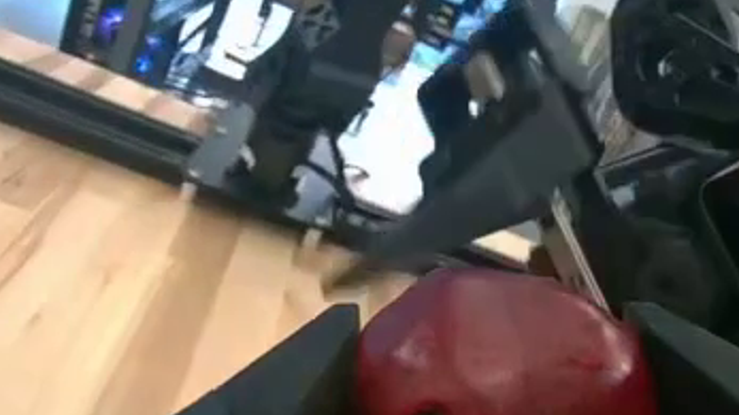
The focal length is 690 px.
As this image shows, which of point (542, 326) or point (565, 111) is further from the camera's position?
point (565, 111)

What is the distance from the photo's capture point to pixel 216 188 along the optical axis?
1.870ft

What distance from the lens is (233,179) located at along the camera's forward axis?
587 mm

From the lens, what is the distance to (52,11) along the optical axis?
312.6 cm

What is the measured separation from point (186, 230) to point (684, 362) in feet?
1.599

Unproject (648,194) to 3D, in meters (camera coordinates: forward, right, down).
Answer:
(0.193, 0.081, -0.004)

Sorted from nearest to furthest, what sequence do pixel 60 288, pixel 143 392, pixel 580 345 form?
pixel 580 345 → pixel 143 392 → pixel 60 288

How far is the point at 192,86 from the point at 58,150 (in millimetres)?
1967

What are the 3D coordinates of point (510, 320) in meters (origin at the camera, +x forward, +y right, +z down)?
(0.090, 0.019, 0.015)

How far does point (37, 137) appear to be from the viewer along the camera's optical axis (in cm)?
56.8

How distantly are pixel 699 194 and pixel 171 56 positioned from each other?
2.423 m

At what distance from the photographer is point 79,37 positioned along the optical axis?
89.17 inches

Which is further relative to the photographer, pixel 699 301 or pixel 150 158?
pixel 150 158

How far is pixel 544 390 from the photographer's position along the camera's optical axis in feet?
0.270

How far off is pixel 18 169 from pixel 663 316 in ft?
1.690

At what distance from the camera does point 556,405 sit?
0.268ft

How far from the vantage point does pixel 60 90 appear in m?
0.617

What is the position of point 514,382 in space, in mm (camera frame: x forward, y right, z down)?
(83, 18, 21)

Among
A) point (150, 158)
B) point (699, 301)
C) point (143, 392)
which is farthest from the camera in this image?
point (150, 158)

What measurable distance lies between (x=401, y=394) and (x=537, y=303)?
0.87 inches

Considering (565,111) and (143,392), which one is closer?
(565,111)

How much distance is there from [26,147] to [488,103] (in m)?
0.452

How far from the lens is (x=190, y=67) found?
100.43 inches
